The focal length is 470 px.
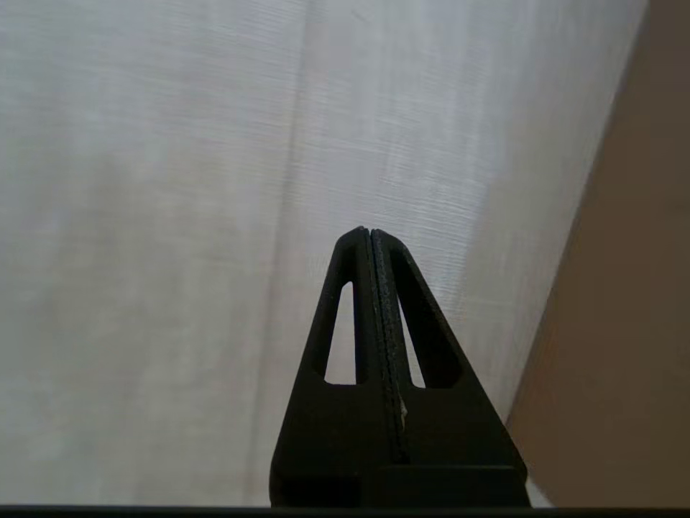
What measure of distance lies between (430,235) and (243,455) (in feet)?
0.543

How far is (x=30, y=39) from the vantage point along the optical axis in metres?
0.208

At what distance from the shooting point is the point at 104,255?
0.761 feet

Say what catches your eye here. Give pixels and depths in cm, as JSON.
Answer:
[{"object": "box", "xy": [673, 288], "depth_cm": 23.7}]

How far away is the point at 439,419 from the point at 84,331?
22.4 cm

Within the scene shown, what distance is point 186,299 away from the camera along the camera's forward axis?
0.798 ft

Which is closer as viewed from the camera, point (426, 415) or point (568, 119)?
point (426, 415)

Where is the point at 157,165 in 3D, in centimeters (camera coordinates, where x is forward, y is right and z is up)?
(22.7, -9.3, 4.7)

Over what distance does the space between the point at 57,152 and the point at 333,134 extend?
5.31 inches

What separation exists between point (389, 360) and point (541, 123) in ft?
0.715

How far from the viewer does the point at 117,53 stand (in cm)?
21.5

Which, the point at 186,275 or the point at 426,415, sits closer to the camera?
the point at 426,415

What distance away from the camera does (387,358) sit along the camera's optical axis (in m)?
0.085

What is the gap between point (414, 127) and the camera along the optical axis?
245 mm

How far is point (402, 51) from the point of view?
0.779 ft

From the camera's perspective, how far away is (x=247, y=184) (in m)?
0.236

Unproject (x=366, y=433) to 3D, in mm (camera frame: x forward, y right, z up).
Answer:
(71, 3, -27)
